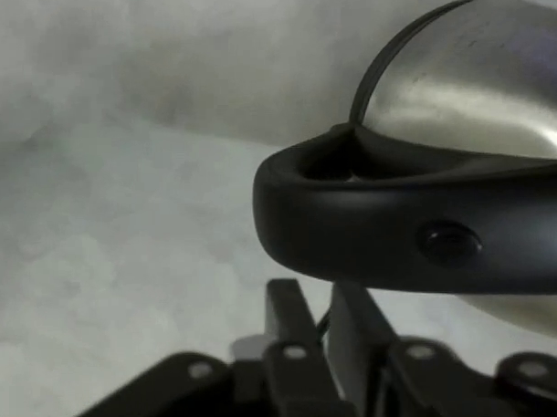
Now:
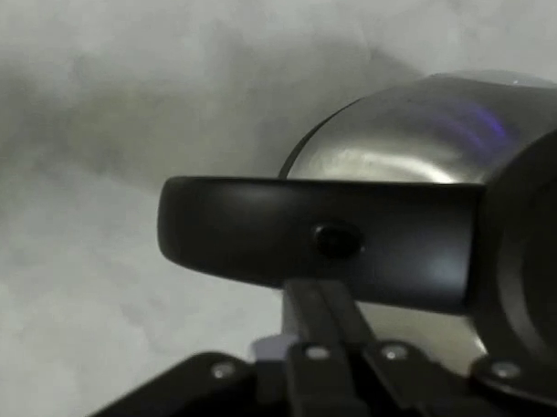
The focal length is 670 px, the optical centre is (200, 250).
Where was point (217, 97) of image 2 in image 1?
[284, 21]
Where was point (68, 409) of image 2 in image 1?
[169, 346]
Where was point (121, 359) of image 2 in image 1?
[214, 296]
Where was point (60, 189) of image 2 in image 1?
[134, 138]
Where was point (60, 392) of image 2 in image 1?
[160, 332]
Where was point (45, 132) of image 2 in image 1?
[110, 83]
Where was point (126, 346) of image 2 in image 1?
[217, 283]
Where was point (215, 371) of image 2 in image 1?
on the gripper
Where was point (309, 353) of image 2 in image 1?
on the gripper
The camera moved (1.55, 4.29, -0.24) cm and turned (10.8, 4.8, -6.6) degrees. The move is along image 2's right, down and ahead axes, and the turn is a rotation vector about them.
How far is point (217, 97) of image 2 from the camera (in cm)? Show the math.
Same point in image 1: (284, 21)
Lens distortion: small
With the camera's turn undone = (284, 21) rotated by (-10.8, -4.8, 6.6) degrees = (242, 163)
Disparity in y = 163 - 97 = 66 px
Pixels from centre = 163 - 250 = -87 px
Depth = (focal length * move down - pixels from centre * move ahead) / disparity = (670 * 4.29 - (-87) * (-0.24)) / 66 = (2874.3 - 20.88) / 66 = 2853.42 / 66 = 43.2 cm
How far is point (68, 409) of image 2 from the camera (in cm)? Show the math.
Same point in image 1: (169, 346)
Lens distortion: small
With the camera's turn undone = (169, 346) rotated by (-10.8, -4.8, 6.6) degrees = (91, 473)
Disparity in y = 473 - 409 = 64 px
Pixels from centre = 473 - 250 = 223 px
Depth = (focal length * move down - pixels from centre * move ahead) / disparity = (670 * 4.29 - 223 * (-0.24)) / 64 = (2874.3 - (-53.52)) / 64 = 2927.82 / 64 = 45.7 cm
